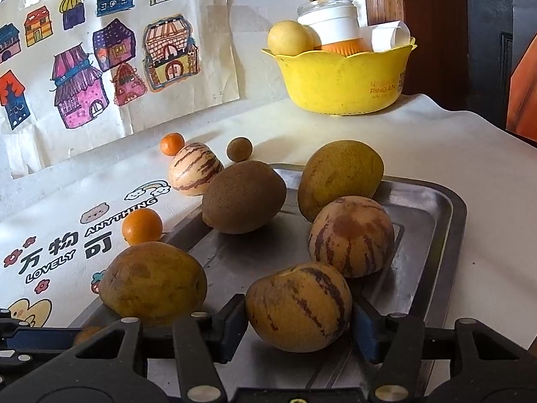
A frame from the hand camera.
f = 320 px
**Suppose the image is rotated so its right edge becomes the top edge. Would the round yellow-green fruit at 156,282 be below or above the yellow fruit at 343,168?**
Below.

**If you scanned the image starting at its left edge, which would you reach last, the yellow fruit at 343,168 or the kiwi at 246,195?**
The yellow fruit.

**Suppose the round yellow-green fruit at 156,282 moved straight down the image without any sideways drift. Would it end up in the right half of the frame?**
No.

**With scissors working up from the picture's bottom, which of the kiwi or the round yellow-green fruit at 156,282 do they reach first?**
The round yellow-green fruit.

